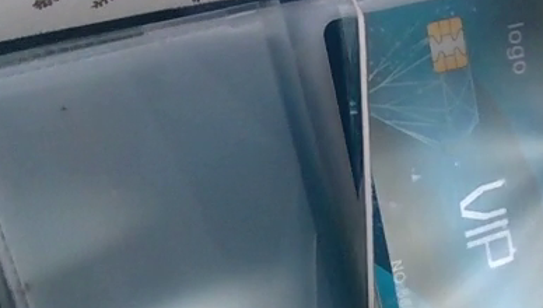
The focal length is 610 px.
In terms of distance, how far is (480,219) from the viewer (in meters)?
0.135

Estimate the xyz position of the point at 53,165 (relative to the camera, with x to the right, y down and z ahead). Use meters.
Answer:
(-0.037, 0.002, 0.112)

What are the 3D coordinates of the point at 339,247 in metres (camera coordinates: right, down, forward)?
(0.015, 0.020, 0.128)

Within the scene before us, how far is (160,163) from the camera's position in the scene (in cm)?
11.6

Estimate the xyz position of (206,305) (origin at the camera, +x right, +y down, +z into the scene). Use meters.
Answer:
(-0.012, 0.029, 0.122)

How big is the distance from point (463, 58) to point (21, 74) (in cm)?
8.6

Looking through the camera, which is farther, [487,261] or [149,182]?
[487,261]

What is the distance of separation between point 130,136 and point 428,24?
6.4cm

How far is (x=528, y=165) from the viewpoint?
0.136m

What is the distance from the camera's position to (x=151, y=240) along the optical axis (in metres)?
0.118

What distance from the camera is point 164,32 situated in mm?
115

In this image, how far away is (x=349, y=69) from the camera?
0.122 metres

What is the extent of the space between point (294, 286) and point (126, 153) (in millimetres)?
43

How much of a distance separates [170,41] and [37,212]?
0.038 meters

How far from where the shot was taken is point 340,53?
0.398 ft

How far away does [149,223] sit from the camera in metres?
0.117

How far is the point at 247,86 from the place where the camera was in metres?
0.120

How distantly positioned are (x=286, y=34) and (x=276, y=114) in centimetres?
1.6

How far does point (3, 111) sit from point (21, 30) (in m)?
0.020

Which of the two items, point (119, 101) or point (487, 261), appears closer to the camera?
point (119, 101)
